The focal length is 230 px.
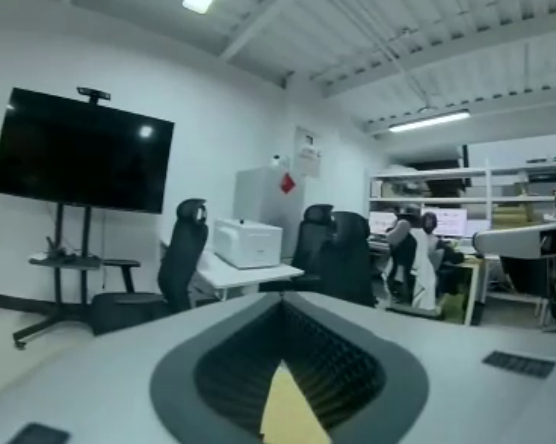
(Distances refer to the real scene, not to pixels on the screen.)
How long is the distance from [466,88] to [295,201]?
14.815ft

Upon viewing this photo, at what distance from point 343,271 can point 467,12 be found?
374.0 cm

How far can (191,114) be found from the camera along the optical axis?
3.100 m

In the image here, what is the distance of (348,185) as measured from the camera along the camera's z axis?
539.8cm

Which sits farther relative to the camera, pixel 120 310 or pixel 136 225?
pixel 136 225

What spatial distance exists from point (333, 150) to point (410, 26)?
9.776 ft

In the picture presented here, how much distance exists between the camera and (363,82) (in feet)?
12.297

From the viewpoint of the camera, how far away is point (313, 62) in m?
3.683

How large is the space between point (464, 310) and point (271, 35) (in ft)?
18.871

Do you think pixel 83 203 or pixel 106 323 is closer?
pixel 106 323

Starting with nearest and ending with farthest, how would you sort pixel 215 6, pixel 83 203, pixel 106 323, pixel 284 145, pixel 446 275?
pixel 106 323
pixel 83 203
pixel 215 6
pixel 446 275
pixel 284 145

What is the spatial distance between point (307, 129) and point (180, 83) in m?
2.557

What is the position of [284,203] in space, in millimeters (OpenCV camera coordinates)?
(95, -262, 3201)

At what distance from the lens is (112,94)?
236.2cm

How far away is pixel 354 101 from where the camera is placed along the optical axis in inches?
197.19

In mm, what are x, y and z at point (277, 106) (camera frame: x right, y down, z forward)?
(-28, -2299, 4159)

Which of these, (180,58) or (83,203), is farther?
(180,58)

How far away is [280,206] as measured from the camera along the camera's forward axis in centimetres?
315.3

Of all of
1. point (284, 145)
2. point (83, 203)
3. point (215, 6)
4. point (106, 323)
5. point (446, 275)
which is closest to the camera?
point (106, 323)

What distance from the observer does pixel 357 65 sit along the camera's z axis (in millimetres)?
3567

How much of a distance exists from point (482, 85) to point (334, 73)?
3.284 m

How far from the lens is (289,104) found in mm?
4030

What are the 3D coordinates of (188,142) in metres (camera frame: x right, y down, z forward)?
(-1.350, -1.135, 3.117)
